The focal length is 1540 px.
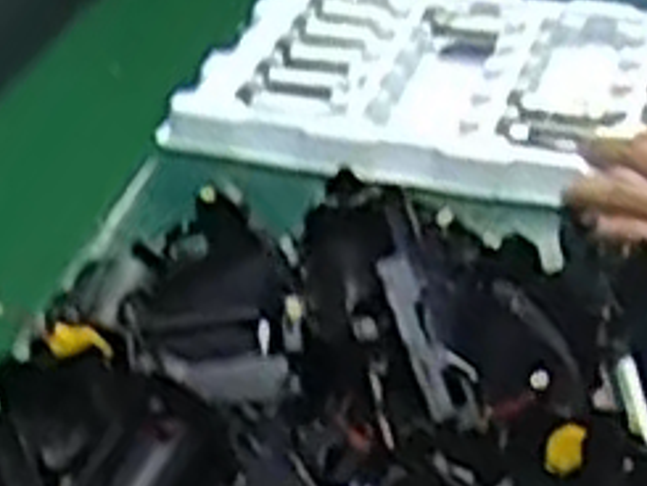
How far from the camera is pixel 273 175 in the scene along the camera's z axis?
33.47 inches

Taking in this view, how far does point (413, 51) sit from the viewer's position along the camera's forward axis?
996mm

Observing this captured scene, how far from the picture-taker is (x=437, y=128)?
887mm

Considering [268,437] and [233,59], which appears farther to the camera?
[233,59]

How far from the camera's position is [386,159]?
33.82 inches

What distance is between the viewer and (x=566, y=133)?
35.12 inches

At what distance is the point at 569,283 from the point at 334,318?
10.1 centimetres

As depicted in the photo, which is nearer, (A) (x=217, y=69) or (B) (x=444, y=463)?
(B) (x=444, y=463)

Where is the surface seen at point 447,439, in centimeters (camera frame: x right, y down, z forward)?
(4.7, 7.4, 58.2)

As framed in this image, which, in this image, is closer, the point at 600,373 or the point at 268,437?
the point at 268,437

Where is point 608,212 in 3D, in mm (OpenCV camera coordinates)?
(146, -15, 793)

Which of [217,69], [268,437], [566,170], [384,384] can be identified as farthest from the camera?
[217,69]

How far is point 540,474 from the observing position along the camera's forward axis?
0.617 meters

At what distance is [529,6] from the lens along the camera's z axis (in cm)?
104.0

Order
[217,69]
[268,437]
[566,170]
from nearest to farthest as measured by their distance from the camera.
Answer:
[268,437] → [566,170] → [217,69]

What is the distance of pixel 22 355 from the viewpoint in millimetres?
667

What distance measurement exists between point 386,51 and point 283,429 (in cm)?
47.9

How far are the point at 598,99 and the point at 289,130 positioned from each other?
8.08 inches

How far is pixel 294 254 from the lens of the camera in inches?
27.51

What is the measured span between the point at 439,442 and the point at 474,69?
1.441ft

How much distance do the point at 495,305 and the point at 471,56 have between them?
40.6cm

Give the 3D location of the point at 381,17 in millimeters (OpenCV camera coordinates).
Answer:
(39, -150, 1034)

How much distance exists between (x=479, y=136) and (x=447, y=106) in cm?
5.5
